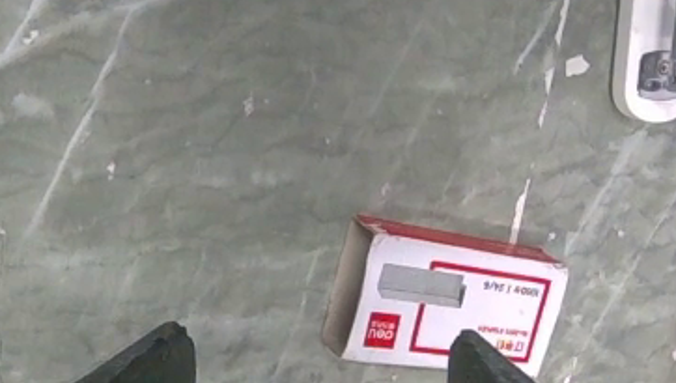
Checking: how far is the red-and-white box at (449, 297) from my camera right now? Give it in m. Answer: 0.229
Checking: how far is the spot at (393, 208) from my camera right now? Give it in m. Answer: 0.234
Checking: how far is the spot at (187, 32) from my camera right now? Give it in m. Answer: 0.203
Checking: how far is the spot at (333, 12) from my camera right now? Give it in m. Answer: 0.217
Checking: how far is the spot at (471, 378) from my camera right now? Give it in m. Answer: 0.118
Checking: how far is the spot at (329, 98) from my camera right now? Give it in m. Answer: 0.220
